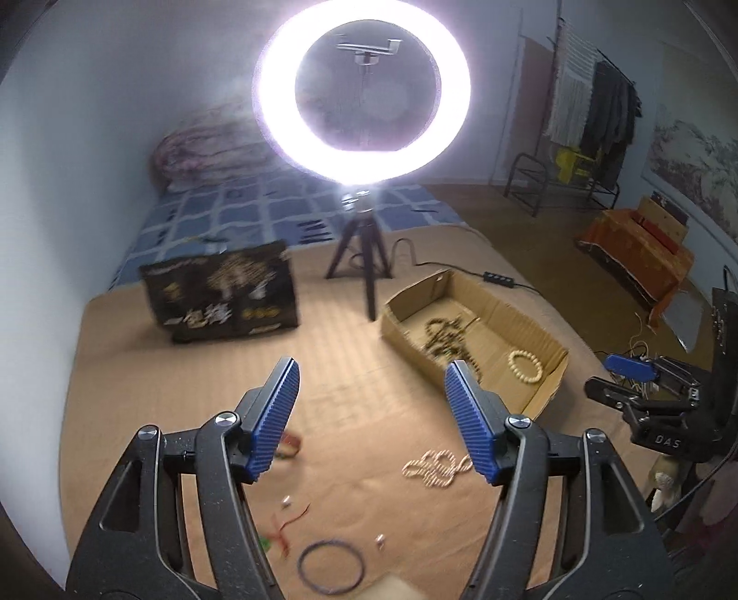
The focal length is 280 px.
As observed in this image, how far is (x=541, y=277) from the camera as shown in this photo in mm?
1151

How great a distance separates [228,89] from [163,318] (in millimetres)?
1217

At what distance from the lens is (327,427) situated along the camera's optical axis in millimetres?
318

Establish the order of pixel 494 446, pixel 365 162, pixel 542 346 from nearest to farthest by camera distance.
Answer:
pixel 494 446 → pixel 365 162 → pixel 542 346

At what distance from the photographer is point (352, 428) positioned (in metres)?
0.32

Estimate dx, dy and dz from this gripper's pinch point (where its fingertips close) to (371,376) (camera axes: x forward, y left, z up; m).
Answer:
(0.250, -0.001, -0.082)

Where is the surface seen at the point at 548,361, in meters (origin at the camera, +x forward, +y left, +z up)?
(0.376, -0.281, -0.109)

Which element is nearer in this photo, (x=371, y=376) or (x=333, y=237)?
(x=371, y=376)

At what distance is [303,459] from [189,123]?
1076 mm

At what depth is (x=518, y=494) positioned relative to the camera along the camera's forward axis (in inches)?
1.87

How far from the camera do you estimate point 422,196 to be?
0.89m

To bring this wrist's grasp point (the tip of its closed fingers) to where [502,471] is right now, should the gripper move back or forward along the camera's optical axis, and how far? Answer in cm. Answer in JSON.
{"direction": "back", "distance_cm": 7.0}

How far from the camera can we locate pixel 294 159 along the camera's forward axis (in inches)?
12.67

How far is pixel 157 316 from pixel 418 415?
0.40m

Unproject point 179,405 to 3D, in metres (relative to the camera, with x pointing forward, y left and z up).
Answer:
(0.306, 0.265, -0.158)

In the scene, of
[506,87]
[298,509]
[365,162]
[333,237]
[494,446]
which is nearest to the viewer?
[494,446]

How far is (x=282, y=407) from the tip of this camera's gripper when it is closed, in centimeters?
4.9

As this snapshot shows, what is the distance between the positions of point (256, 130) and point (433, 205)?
0.70 m

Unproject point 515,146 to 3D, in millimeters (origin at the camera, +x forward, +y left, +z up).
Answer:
(1840, -1161, 1166)

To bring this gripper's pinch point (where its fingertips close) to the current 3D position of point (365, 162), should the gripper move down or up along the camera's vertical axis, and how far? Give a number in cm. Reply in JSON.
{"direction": "up", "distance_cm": 20.5}

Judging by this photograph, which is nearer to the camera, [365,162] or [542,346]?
[365,162]

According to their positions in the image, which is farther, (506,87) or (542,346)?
(506,87)

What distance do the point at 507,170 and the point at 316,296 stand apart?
2169mm

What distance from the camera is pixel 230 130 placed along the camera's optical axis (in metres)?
0.82

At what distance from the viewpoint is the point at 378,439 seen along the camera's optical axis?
31.1 cm

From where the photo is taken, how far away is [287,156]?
31.9cm

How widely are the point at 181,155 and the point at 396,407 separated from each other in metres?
1.06
